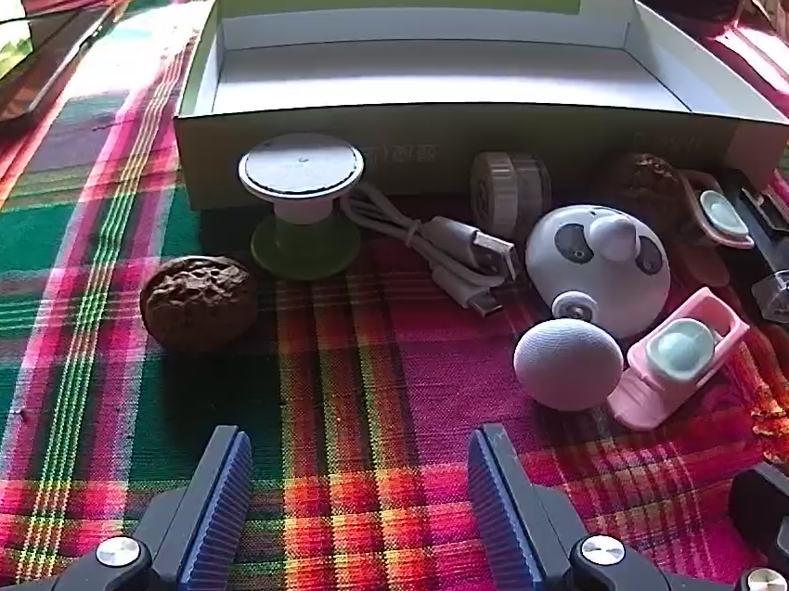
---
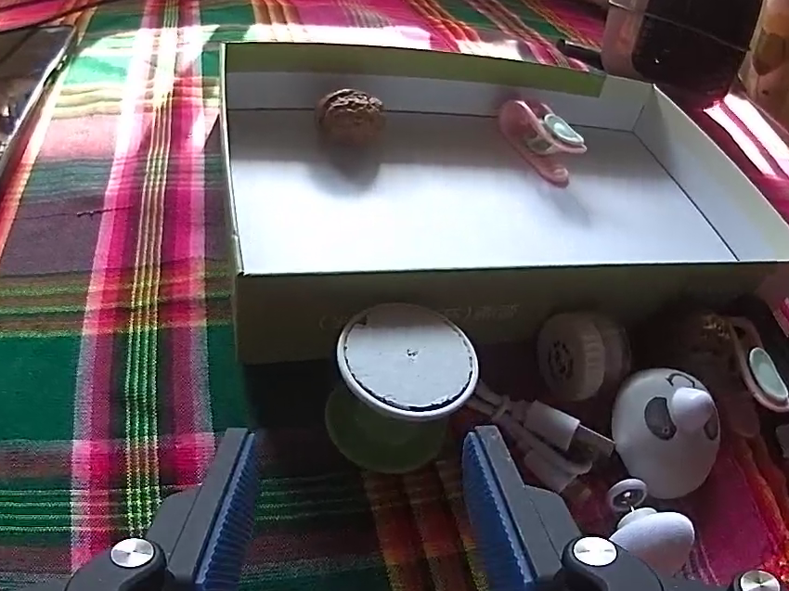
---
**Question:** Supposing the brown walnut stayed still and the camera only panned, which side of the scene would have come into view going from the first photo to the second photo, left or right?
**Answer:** Left

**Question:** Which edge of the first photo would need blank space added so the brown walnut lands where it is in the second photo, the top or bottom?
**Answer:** Bottom

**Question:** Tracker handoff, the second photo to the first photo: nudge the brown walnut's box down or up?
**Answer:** Down

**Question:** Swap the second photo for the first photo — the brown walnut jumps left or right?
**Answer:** Left

